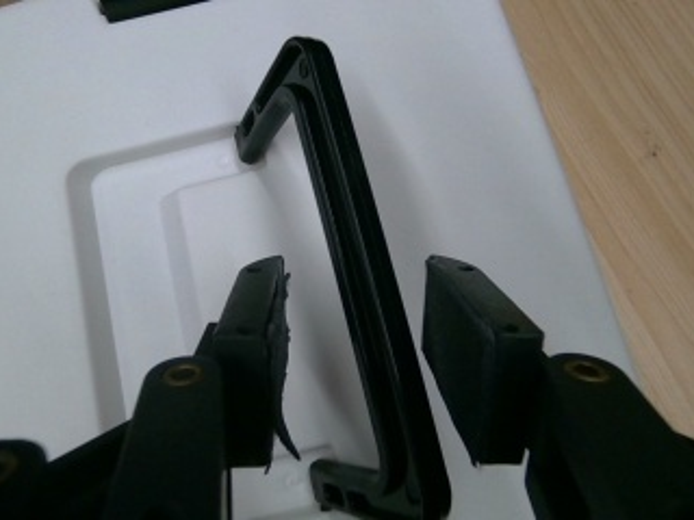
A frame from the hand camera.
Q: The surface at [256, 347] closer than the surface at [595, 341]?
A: Yes
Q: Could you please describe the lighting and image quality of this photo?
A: Dim, soft lighting; slightly grainy
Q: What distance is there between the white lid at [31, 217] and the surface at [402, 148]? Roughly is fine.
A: Approx. 12cm
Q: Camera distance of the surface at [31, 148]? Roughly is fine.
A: Approx. 15cm
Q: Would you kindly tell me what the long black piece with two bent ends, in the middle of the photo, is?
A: A black handle
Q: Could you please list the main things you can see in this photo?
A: A black handle, a white lid-like panel, two dark gripper fingers and a wood-grain surface are in view.
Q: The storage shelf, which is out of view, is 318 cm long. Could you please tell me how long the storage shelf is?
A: The storage shelf is 318 cm long.
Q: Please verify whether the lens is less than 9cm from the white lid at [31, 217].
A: No
